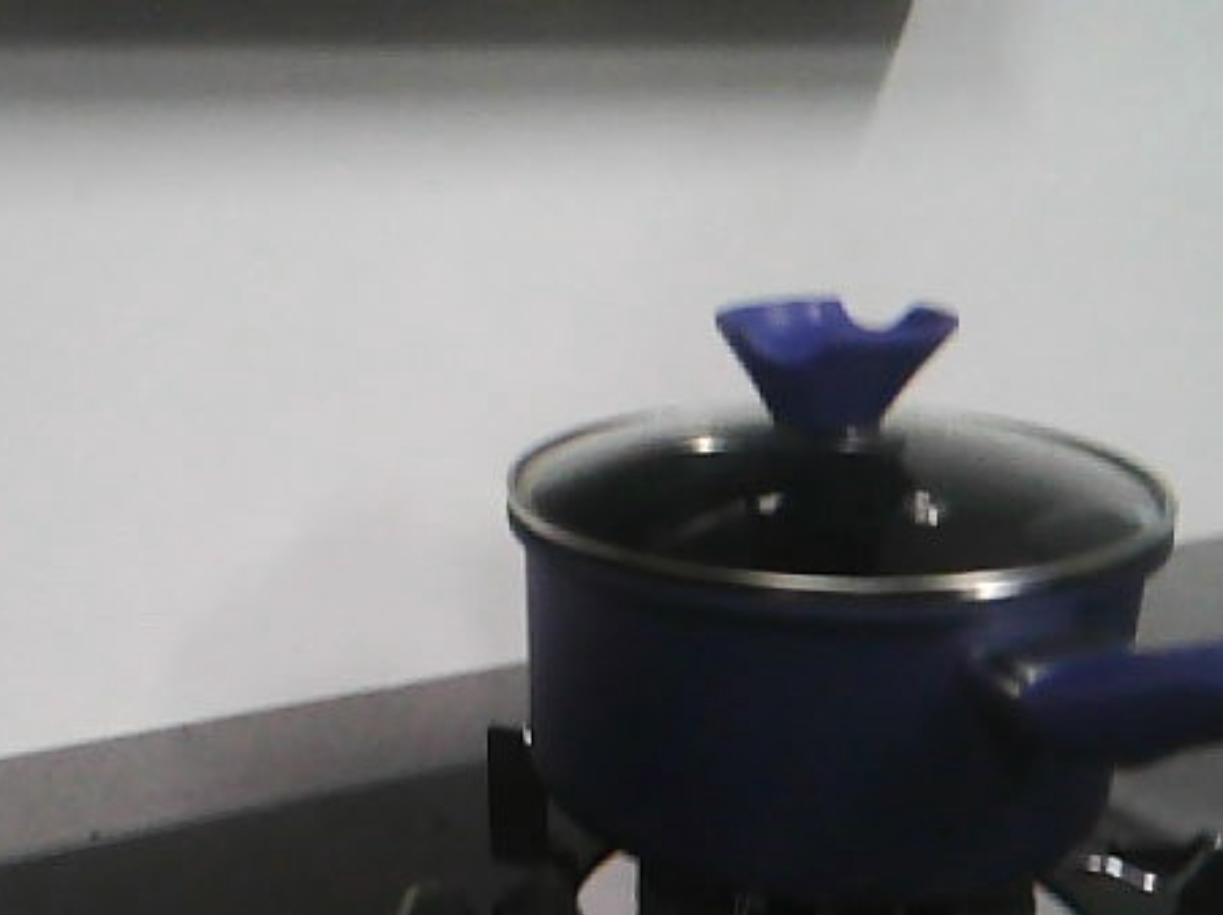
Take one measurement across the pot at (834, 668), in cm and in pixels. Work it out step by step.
Real size: about 14.8 cm
Edges: (910, 311), (962, 892)
Size in the image = sqrt((962 - 910)^2 + (892 - 311)^2) = 583 px
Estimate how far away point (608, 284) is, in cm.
59.5
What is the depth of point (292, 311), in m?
0.55
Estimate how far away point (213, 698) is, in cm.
59.5
